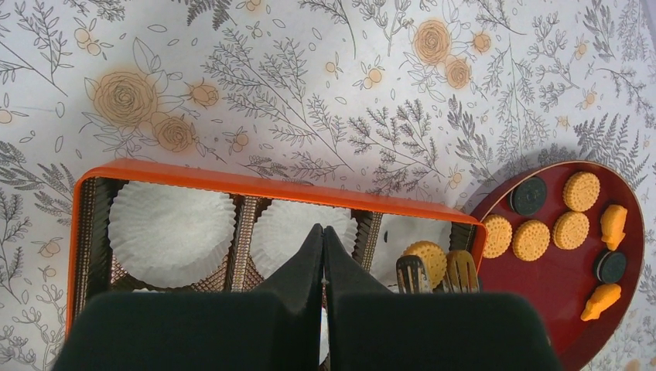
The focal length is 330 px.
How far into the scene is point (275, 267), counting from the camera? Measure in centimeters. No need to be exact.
30 cm
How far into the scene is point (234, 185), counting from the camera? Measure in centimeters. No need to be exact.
23 cm
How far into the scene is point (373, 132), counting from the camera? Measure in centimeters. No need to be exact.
31 cm
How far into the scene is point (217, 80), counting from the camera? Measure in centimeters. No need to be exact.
26 cm
